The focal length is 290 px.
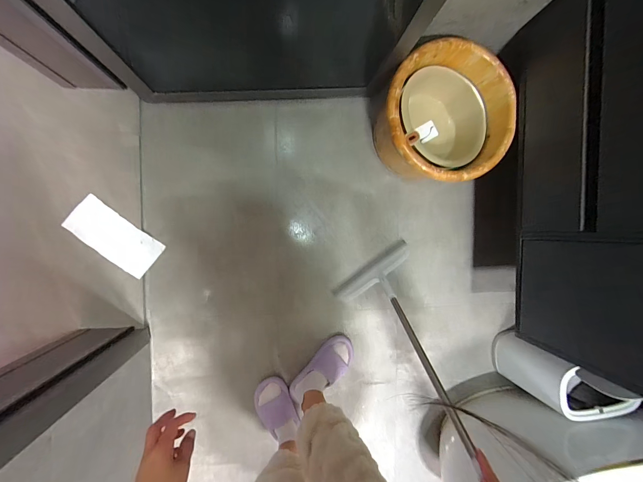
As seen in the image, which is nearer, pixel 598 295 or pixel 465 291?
pixel 598 295

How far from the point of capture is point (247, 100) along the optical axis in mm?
906

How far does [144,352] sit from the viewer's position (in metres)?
0.884

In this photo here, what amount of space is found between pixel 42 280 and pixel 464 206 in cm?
137.6

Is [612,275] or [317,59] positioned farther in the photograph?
[317,59]

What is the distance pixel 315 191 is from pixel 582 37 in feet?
2.384

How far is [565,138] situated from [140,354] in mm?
1254

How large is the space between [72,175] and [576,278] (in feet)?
4.392

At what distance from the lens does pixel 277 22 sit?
1034 mm

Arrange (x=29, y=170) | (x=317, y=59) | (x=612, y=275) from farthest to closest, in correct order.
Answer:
(x=317, y=59) > (x=29, y=170) > (x=612, y=275)

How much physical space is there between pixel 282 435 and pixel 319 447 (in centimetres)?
29.9

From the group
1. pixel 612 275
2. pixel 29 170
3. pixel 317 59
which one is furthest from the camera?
pixel 317 59

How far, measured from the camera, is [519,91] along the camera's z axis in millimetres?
785

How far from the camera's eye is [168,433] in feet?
1.337

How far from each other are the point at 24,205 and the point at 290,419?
102.5cm

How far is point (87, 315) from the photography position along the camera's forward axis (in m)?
0.876

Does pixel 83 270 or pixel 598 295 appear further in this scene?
pixel 83 270

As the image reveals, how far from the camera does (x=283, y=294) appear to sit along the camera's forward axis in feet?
3.196

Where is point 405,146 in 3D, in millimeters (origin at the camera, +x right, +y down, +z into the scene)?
(219, -248, 756)

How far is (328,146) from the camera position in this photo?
963mm

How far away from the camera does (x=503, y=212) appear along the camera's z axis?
1.043 m

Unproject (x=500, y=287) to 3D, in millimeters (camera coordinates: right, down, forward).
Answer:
(643, 169, 1038)

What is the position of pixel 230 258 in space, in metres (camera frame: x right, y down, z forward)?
(-0.298, 0.058, 0.948)
